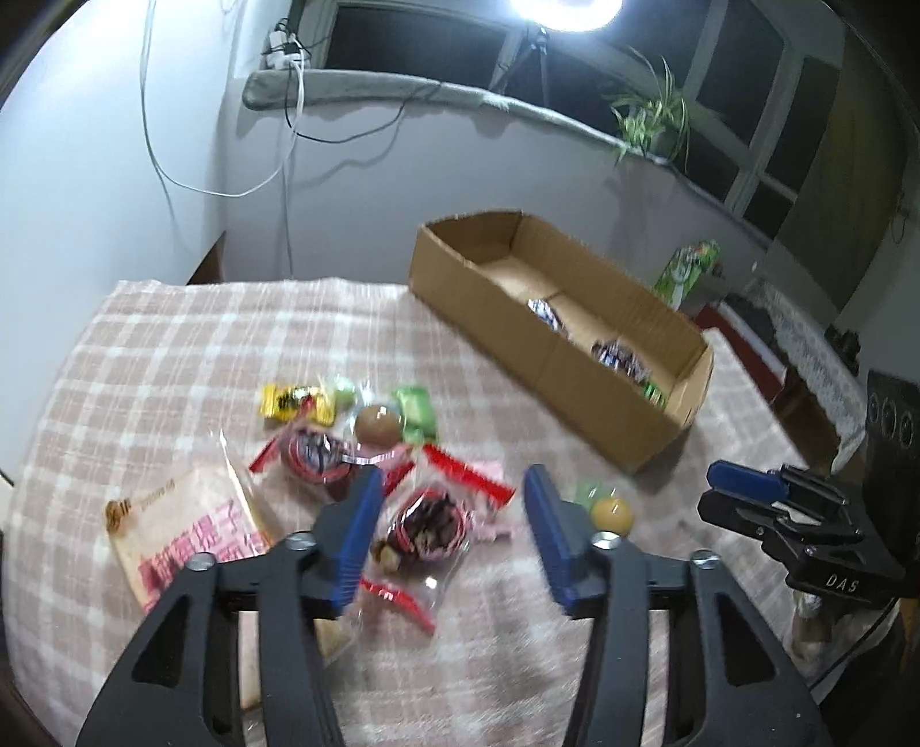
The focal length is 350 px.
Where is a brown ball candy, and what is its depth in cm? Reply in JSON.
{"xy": [378, 426], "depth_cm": 19.4}
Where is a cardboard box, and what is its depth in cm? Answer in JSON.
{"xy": [474, 281], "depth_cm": 24.6}
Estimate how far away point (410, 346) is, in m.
0.263
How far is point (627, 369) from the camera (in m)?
0.286
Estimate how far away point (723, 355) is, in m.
0.411
